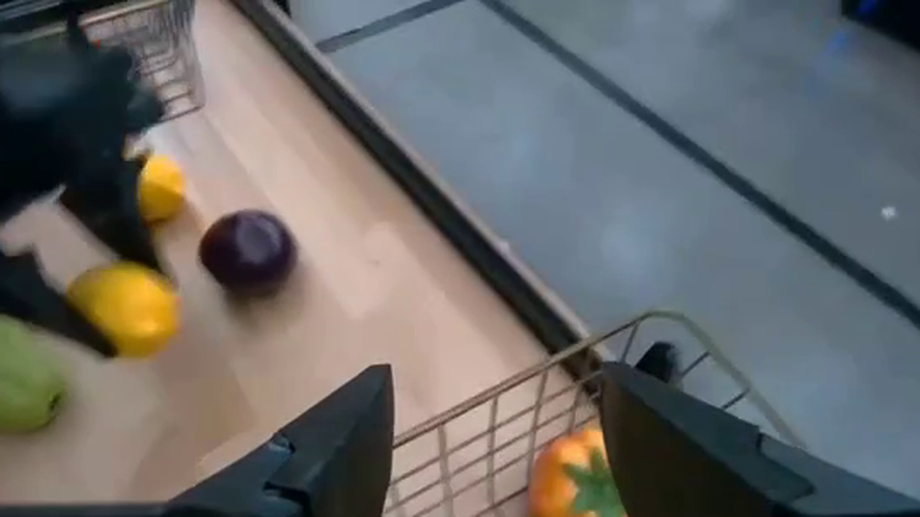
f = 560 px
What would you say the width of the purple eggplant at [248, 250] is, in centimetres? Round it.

7

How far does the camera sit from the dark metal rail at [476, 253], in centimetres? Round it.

44

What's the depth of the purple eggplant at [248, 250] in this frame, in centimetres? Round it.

39

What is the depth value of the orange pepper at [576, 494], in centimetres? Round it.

30

